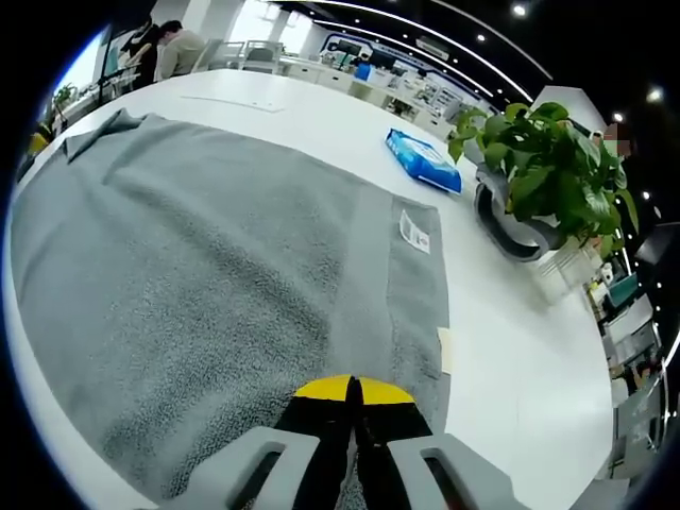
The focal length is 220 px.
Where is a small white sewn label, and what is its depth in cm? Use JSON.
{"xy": [415, 231], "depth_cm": 22.0}
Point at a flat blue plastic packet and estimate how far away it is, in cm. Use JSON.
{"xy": [425, 158], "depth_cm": 32.1}
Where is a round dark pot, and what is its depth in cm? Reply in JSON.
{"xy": [503, 226], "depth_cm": 31.5}
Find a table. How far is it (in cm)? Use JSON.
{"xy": [510, 319], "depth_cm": 20.5}
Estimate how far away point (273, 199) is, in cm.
17.0
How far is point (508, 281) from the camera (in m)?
0.26
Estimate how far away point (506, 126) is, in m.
0.25
